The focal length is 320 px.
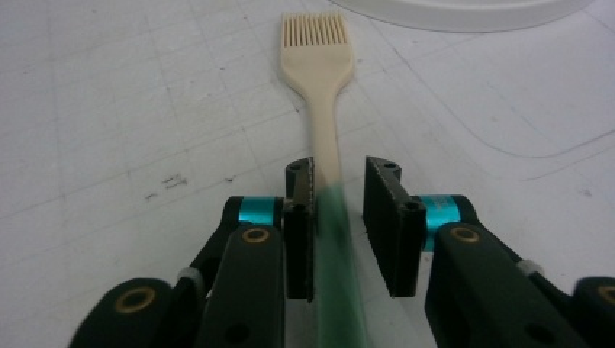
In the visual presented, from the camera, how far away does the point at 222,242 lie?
0.233 ft

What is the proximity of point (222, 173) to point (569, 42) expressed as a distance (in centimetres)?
16.9

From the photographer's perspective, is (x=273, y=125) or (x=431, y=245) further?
(x=273, y=125)

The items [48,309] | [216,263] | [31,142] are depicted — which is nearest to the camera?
[216,263]

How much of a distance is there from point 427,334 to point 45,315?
11.6cm

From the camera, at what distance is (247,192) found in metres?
0.115

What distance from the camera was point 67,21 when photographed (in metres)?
0.164

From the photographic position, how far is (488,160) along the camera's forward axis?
119 millimetres

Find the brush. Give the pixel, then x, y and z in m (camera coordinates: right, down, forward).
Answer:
(316, 109), at (0.004, -0.026, 0.129)

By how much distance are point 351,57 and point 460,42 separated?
55 millimetres

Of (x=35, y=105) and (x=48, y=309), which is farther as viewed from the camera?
(x=35, y=105)

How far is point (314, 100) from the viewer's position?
13.0 centimetres

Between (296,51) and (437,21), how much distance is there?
6.9 centimetres

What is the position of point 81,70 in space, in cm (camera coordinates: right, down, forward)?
(-10.5, -4.8, 14.6)

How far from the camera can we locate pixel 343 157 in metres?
0.121

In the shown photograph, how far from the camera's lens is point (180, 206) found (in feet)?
0.369

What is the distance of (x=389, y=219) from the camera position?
7.6 centimetres

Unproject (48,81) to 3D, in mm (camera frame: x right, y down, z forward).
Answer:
(-118, -42, 143)
